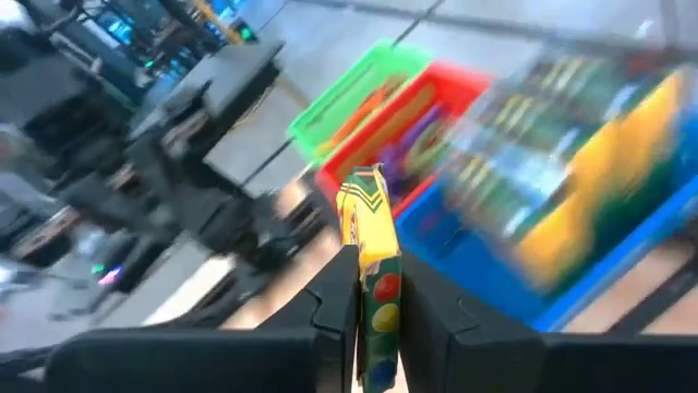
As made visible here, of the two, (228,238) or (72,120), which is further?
(228,238)

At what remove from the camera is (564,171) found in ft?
0.46

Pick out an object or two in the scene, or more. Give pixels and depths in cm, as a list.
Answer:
- crayon box (378, 300): 8.3 cm

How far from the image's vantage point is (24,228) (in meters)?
0.25

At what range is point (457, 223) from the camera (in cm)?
26.1

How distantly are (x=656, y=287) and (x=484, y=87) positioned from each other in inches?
8.74

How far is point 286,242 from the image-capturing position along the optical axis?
57.6cm

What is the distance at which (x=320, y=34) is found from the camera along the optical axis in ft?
9.77

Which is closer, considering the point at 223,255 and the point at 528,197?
the point at 528,197

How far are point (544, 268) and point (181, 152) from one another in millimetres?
301

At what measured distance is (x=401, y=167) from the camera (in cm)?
30.8

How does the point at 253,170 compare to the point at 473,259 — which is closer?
the point at 473,259

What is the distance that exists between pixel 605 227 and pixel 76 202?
1.142 feet

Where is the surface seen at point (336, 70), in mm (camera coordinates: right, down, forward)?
(-66, -885, 2424)

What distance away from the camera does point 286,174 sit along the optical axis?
223.8 centimetres

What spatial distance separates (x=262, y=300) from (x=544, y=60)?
51.1cm

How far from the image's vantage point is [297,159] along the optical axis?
7.432 feet

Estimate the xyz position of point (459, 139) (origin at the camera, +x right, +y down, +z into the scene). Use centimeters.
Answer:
(6.1, -3.2, 19.0)
